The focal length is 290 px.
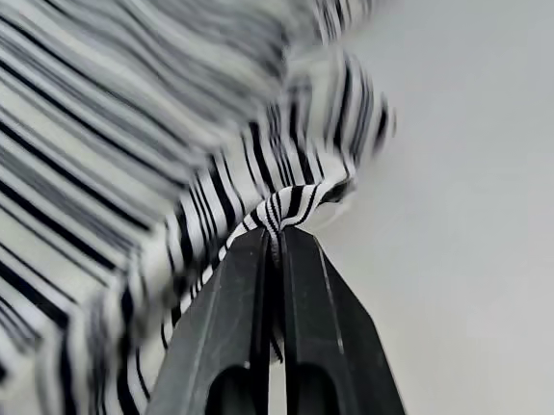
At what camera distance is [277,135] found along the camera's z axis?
0.417 feet

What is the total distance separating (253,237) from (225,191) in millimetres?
37

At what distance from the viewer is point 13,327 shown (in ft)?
0.314

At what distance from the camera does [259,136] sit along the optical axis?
0.128 m

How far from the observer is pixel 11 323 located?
0.316ft

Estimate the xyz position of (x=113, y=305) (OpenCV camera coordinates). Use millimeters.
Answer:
(-57, 34, 102)

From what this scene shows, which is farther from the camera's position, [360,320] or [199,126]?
[199,126]

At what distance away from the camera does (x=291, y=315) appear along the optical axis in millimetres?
60

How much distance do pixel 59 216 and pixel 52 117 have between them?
1.80 inches

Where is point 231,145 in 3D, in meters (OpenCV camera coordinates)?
(-0.020, -0.027, 0.127)

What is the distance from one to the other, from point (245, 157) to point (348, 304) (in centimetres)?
8.1

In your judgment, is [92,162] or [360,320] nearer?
[360,320]

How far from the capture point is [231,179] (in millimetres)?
121

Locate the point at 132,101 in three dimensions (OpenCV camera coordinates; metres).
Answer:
(-0.063, -0.046, 0.131)

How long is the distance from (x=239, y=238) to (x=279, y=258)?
0.052ft

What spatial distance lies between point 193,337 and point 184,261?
0.054 metres

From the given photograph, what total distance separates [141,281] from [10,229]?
54 millimetres

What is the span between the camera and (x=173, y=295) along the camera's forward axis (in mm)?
107

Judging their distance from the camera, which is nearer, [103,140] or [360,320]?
[360,320]

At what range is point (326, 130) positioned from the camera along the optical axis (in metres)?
0.126

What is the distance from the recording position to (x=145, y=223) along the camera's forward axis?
0.376ft
